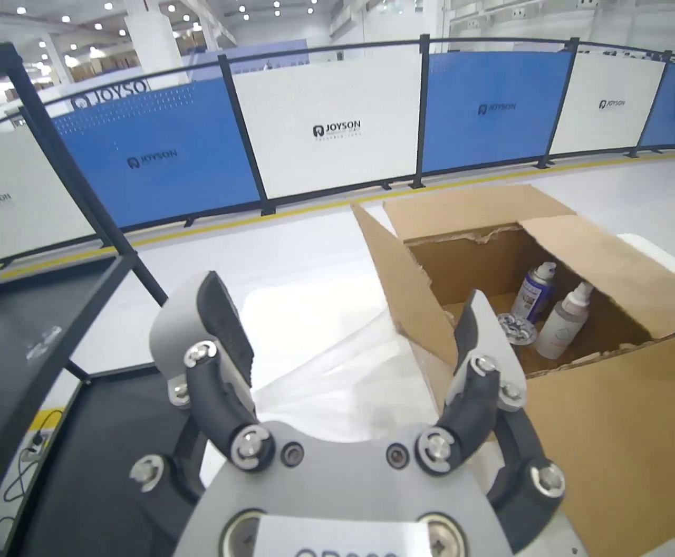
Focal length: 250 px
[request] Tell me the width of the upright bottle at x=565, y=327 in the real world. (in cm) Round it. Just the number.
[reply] 4
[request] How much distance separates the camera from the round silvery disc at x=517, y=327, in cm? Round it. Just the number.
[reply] 35
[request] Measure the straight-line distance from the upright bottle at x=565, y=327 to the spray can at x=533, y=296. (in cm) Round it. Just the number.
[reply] 7
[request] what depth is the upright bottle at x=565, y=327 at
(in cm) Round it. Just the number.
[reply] 32
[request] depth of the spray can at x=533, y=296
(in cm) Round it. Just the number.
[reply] 38
